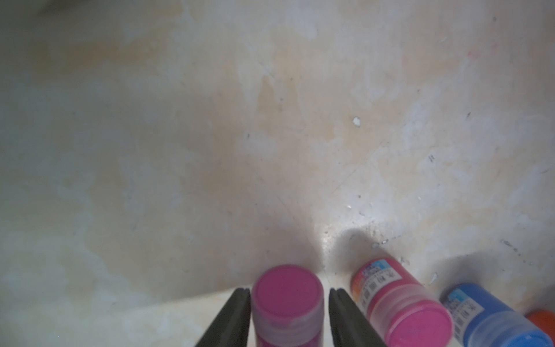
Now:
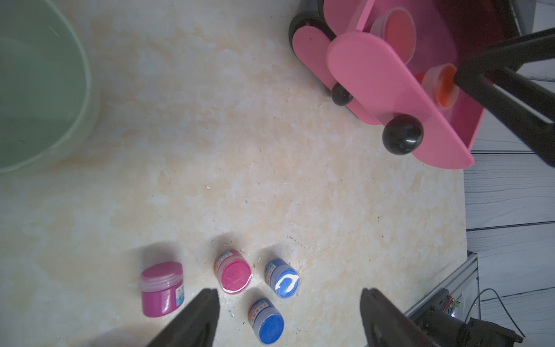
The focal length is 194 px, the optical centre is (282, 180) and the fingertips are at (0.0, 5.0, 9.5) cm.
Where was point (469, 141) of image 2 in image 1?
out of view
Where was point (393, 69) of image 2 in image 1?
out of view
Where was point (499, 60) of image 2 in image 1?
out of view
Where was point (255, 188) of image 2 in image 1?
[458, 128]
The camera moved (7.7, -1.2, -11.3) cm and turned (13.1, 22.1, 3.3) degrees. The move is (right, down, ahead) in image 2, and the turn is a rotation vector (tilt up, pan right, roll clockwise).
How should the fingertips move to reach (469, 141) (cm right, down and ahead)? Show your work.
Match in image 1: out of view, so can't triangulate
Depth ≈ 18.8 cm
Right of the camera ≈ 18.1 cm
Down from the camera ≈ -3.6 cm
Offset = (right, down, depth) - fingertips = (18.1, -3.6, 18.8) - (0.0, 5.0, 9.5) = (18.1, -8.6, 9.3) cm
Would the fingertips close on that exact spot? no
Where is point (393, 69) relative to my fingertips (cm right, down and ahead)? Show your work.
Match in image 1: out of view, so can't triangulate
Depth ≈ 13.2 cm
Right of the camera ≈ 7.5 cm
Down from the camera ≈ -7.1 cm
Offset = (right, down, depth) - fingertips = (7.5, -7.1, 13.2) - (0.0, 5.0, 9.5) = (7.5, -12.1, 3.7) cm
Would the fingertips close on that exact spot? no
